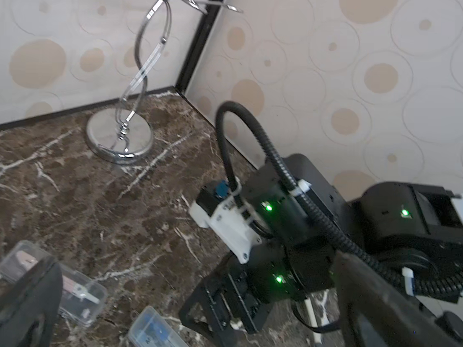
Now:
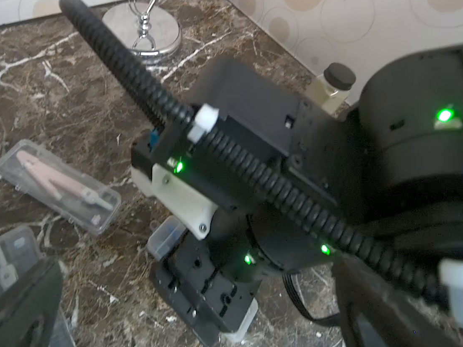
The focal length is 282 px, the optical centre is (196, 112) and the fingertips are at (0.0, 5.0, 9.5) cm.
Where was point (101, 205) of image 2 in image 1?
[89, 299]
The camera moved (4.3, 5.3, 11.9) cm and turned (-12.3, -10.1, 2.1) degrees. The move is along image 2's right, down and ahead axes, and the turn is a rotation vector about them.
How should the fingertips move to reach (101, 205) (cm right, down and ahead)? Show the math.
Same point in image 1: (89, 299)
Lens distortion: small
Corrected for the turn = (89, 299) rotated by (12.3, 10.1, -2.1) degrees = (156, 218)
Shift in x = 156 − 101 = 55 px
Pixels from centre = 156 − 196 = -40 px
Depth = (focal length × move right − pixels from centre × move ahead) ÷ shift = (282 × 4.3 − (-40) × 11.9) ÷ 55 = (1212.6 − (-476)) ÷ 55 = 1688.6 ÷ 55 = 30.7 cm
Right of the camera ≈ -10.3 cm
Down from the camera ≈ 9.6 cm
From the fingertips = (right, down, depth) − fingertips = (-10.3, 9.6, 30.7) − (0.0, 5.0, 9.5) = (-10.3, 4.6, 21.2) cm
If I closed now, would that point be between the fingertips? no
